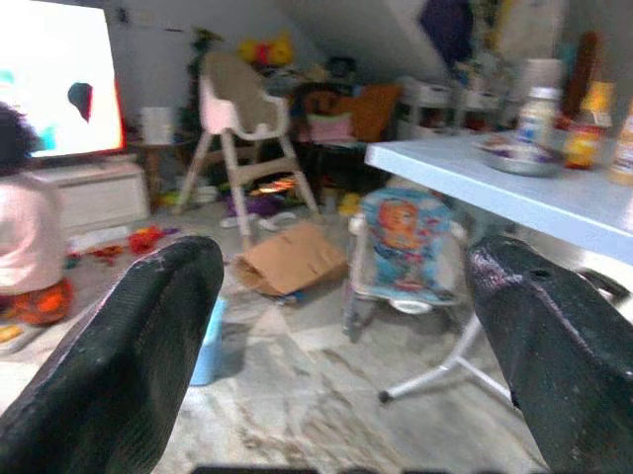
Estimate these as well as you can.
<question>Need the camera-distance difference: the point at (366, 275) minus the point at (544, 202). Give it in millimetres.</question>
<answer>740 millimeters.</answer>
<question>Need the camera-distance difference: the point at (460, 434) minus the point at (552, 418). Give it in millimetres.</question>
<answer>926 millimeters.</answer>
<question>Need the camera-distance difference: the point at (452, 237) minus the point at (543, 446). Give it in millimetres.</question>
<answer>1315 millimeters.</answer>
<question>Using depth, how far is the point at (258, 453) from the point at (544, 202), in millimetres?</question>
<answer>803 millimeters.</answer>
